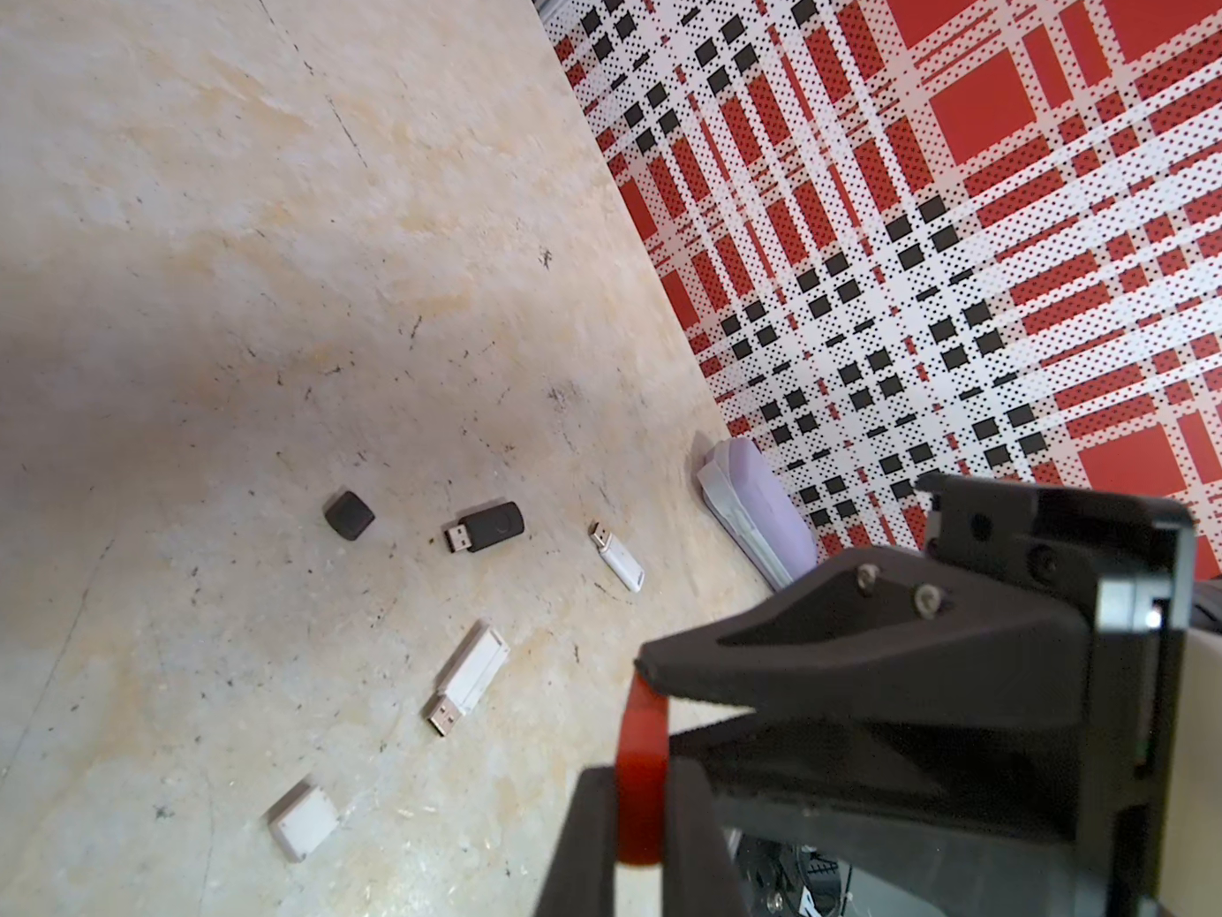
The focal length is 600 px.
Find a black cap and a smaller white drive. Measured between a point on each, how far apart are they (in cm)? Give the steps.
Black cap: at (348, 514), depth ≈ 26.8 cm
Smaller white drive: at (617, 556), depth ≈ 41.7 cm
Offset in the image plane ≈ 12.3 cm
Depth offset = 41.7 - 26.8 = 14.9 cm
Total distance = √(offset in the image plane² + depth offset²) = √(12.3² + 14.9²) = 19.3 cm
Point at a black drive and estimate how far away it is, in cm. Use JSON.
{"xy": [487, 528], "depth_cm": 32.9}
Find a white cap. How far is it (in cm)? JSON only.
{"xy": [301, 821], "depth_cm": 21.5}
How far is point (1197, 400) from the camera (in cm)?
55.9
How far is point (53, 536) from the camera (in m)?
0.191
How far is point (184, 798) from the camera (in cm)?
19.6
